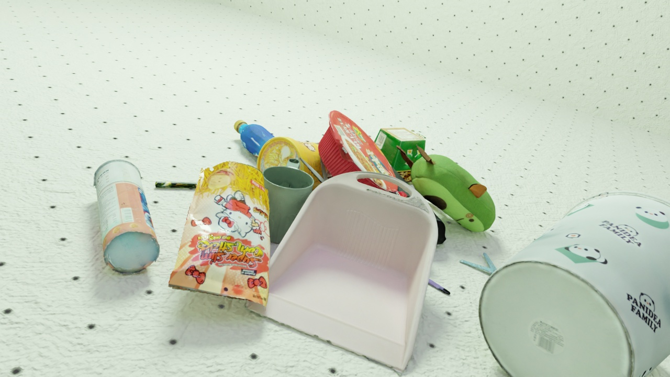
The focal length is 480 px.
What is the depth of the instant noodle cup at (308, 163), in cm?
93.2
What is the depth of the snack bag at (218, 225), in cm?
64.5
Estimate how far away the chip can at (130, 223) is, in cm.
70.1
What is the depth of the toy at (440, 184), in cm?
93.4
